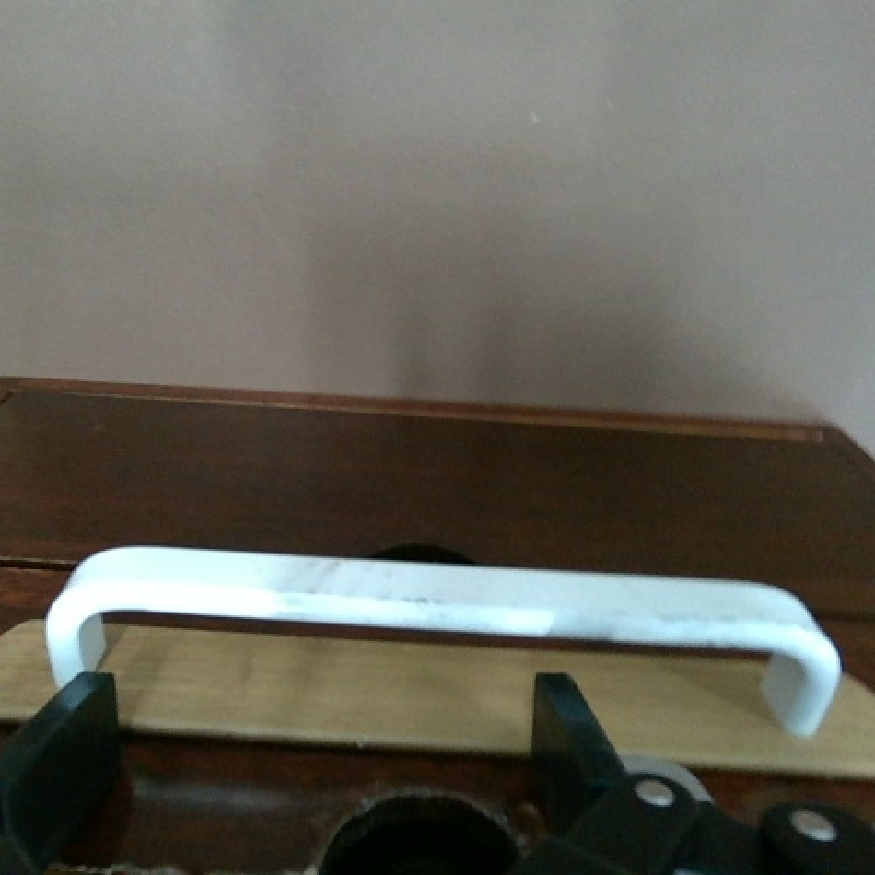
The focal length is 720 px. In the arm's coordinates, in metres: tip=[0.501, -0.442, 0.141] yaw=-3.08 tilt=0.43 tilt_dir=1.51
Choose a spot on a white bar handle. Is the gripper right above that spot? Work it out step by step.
White bar handle: pixel (439, 597)
Spot straight below the gripper: (323, 710)
Gap right in the image: about 0.026 m
Gap up in the image: about 0.035 m
Image right, in the arm's axes = (cos(yaw), sin(yaw)) = (cos(-3.08), sin(-3.08)) = (-0.998, -0.062)
Image up, in the arm's axes = (-sin(yaw), cos(yaw)) = (0.062, -0.998)
Move = gap right * image right + gap up * image up = 0.026 * (-0.998, -0.062) + 0.035 * (0.062, -0.998) = (-0.024, -0.037) m
Goal = tip + move = (0.501, -0.442) + (-0.024, -0.037) = (0.477, -0.479) m
Distance to move = sqrt((-0.024)^2 + (-0.037)^2) = 0.044 m
Lined up (within 0.02 m)? 0.044 >= 0.02, so no
